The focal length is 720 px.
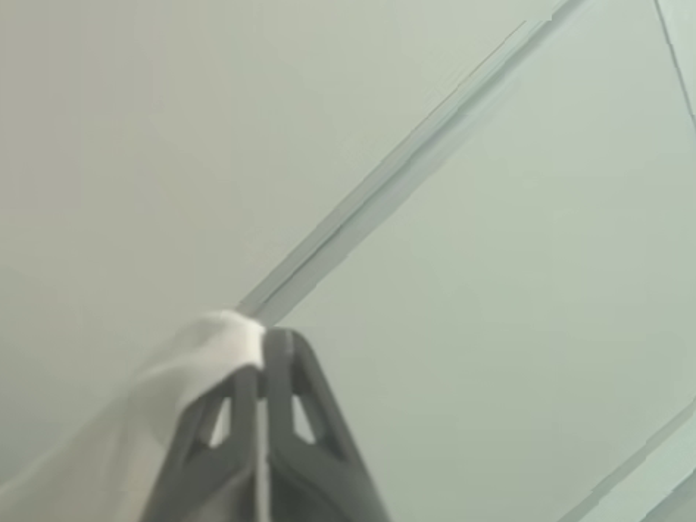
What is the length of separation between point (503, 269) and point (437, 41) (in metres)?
0.35

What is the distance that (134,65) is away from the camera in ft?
2.24

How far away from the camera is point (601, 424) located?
1.30 metres

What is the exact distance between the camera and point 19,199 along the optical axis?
0.68 meters

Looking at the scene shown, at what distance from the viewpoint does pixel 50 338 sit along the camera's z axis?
29.66 inches

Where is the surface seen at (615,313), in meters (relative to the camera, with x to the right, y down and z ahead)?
(0.418, 0.085, 1.185)

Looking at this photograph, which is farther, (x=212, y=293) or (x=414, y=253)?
(x=414, y=253)

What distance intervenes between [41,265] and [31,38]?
0.22 meters

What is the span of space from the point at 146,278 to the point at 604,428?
0.89 m

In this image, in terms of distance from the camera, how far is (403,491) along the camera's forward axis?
1.17 meters

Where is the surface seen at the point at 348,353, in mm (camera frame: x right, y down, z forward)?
(-2, 126, 984)

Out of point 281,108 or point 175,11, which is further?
point 281,108

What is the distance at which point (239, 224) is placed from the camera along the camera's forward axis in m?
0.82

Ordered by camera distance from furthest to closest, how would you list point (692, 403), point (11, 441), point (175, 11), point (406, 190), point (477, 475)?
point (692, 403), point (477, 475), point (406, 190), point (11, 441), point (175, 11)

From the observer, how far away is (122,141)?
0.71m

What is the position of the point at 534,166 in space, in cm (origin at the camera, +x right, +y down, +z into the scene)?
(23.0, -11.7, 94.0)

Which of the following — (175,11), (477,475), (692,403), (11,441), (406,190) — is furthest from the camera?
(692,403)

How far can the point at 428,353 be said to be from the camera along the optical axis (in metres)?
1.05

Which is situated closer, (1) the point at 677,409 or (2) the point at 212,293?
(2) the point at 212,293

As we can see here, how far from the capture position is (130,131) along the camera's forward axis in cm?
70.8

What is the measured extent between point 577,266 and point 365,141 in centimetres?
41.8

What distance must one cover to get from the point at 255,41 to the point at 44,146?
23.4cm

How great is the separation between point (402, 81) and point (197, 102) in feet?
0.79
